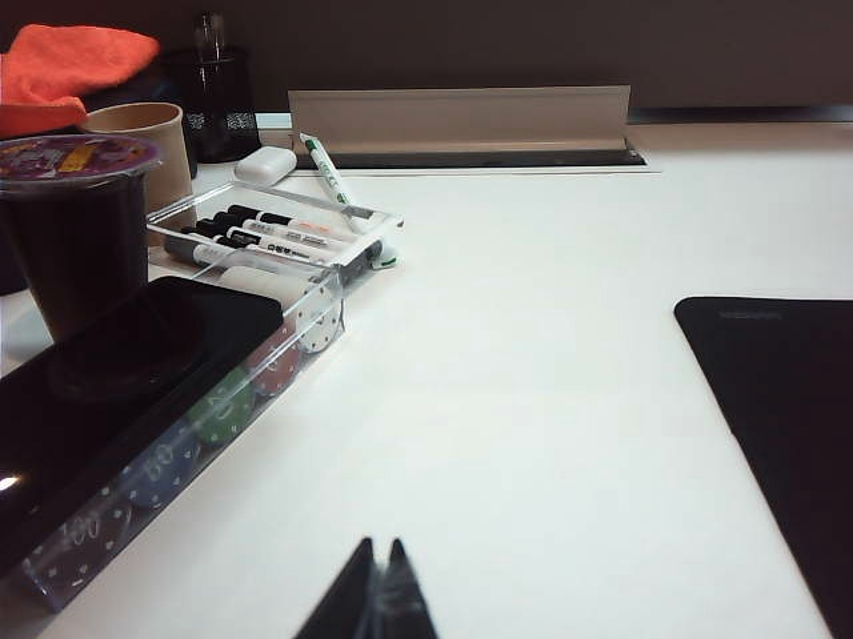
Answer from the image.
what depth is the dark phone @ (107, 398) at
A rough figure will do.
9in
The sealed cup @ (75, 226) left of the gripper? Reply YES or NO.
YES
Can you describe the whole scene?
A white tabletop is mostly clear in the middle, with a black mat at the right edge and a dark wall or panel behind. On the left are a lidded cup with a dark filling, a brown cup, an orange cloth, a clear tray of markers, and a clear case of colored chips with a black phone on it. Two dark gripper tips show at the bottom.
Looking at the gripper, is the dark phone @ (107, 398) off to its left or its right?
Left
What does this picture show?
It shows a white desk with assorted items along its left side, a black mat on the right, and the dark tips of a gripper at the bottom.
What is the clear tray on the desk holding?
Several markers
